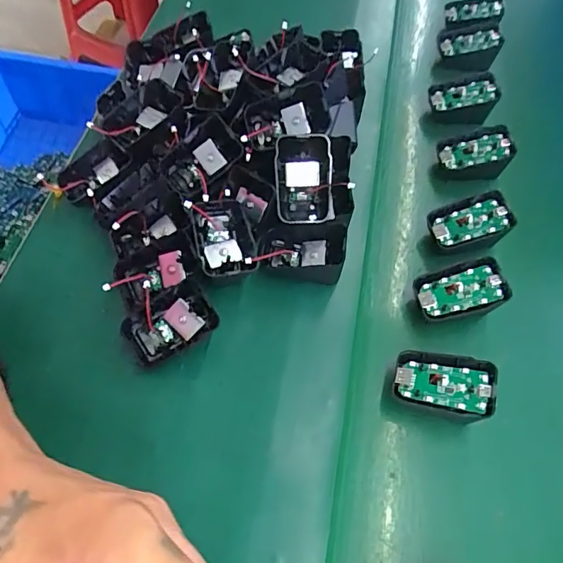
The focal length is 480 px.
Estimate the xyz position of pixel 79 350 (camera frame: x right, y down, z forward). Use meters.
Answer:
(-0.150, 0.051, 0.353)

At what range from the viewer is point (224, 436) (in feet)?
1.072

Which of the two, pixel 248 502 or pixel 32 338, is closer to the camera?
pixel 248 502

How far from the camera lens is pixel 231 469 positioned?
316mm

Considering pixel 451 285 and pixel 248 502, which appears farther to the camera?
pixel 451 285

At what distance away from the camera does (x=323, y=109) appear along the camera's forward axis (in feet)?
1.310

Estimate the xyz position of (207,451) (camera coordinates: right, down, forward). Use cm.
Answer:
(-5.0, 11.6, 32.2)

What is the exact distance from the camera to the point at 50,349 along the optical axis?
0.355 metres

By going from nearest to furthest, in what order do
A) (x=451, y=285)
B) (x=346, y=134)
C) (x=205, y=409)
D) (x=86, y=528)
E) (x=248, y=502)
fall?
(x=86, y=528)
(x=248, y=502)
(x=205, y=409)
(x=451, y=285)
(x=346, y=134)

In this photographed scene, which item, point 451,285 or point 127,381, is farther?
point 451,285

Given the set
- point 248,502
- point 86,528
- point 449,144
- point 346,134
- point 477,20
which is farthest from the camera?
point 477,20

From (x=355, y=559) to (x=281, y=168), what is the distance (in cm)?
29.1

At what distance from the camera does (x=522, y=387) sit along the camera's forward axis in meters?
0.369

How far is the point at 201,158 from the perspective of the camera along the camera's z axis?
420mm

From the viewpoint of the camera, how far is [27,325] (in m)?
0.365

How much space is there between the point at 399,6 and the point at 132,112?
0.368m

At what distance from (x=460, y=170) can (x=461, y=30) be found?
249 millimetres

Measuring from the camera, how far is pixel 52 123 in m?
1.030

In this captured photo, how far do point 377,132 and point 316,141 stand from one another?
0.137 metres

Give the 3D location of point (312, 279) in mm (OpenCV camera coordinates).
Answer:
(26, -2, 394)

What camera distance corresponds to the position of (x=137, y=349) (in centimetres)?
35.7

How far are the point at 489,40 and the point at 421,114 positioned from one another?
0.144m

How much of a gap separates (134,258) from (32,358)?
10.6cm
